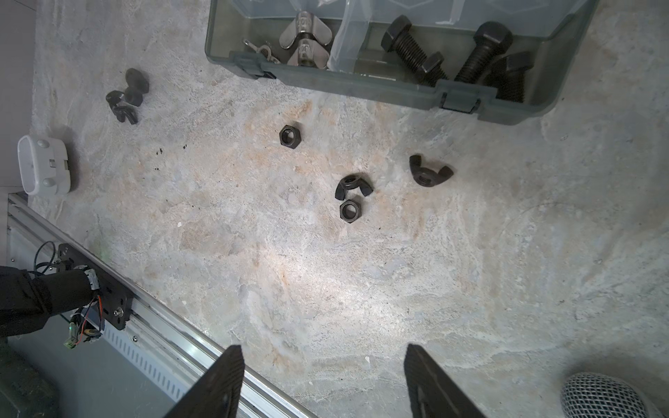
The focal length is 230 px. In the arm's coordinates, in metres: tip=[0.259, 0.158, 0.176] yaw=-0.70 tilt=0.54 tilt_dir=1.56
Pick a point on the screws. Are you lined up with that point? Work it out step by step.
Screws: at (408, 47)
Where the gripper would land: (376, 265)
Gap right in the picture: about 0.029 m
Gap up in the picture: about 0.186 m
Picture right, in the arm's axes = (cos(yaw), sin(yaw)) = (cos(-0.70), sin(-0.70)) = (0.765, -0.644)
Picture up, in the arm's axes = (-sin(yaw), cos(yaw)) = (0.644, 0.765)
Move = gap right * picture right + gap up * picture up = 0.029 * (0.765, -0.644) + 0.186 * (0.644, 0.765) = (0.142, 0.124) m
New position = tip + move = (0.259, 0.158) + (0.142, 0.124) = (0.401, 0.282) m
Distance to move = sqrt(0.142^2 + 0.124^2) = 0.189 m
Lined up (within 0.02 m)? 0.189 >= 0.02, so no
